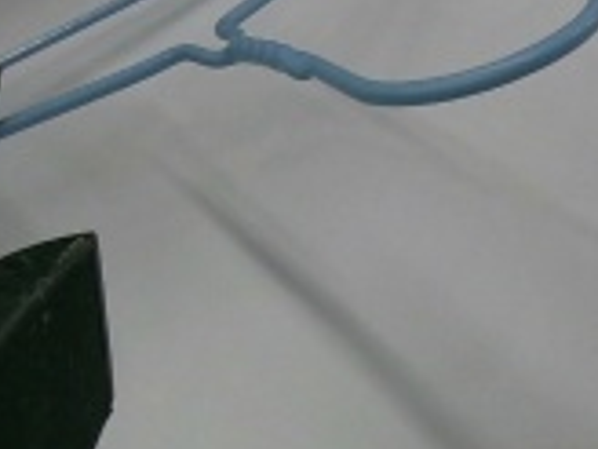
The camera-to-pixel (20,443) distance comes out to 7.6 cm.
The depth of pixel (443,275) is 19.3 cm.
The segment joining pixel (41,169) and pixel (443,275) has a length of 13.0 cm.
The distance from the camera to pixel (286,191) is 22.2 cm.
